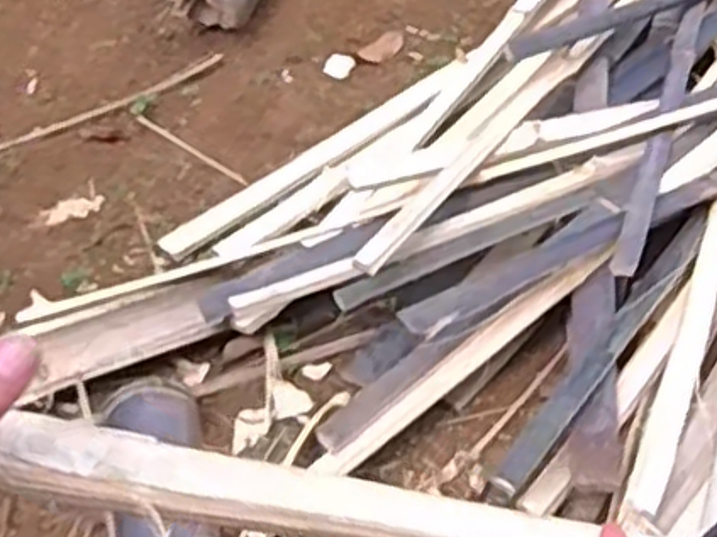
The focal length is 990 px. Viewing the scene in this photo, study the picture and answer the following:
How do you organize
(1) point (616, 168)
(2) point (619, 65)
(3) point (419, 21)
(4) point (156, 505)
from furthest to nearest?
(3) point (419, 21)
(2) point (619, 65)
(1) point (616, 168)
(4) point (156, 505)

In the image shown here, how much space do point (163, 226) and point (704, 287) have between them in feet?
2.167

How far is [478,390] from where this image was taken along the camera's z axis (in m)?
1.068

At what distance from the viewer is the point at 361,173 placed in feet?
4.188

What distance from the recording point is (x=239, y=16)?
149.0cm

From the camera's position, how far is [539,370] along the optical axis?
3.495 feet

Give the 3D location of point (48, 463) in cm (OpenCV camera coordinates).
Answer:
(-10.5, 6.5, 36.8)

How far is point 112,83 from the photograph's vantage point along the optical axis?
4.800 feet

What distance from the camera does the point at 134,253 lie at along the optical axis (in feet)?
4.109

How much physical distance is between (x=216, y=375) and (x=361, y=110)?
0.459m

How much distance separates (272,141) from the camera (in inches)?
53.87

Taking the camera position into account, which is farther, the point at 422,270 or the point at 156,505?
the point at 422,270

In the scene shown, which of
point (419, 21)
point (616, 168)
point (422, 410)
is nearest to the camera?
point (422, 410)

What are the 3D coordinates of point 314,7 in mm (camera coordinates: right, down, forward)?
(-70, -412, 1548)

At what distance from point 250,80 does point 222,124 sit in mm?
97

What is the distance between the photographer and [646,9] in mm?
1271

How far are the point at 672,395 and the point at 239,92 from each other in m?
0.774

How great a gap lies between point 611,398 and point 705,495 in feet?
0.423

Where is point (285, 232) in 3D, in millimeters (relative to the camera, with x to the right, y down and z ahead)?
(-86, -45, 1220)

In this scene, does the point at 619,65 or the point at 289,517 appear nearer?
the point at 289,517

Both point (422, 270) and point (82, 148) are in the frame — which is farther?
point (82, 148)

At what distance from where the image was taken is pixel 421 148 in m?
1.317

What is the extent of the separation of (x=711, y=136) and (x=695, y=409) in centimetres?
33.8
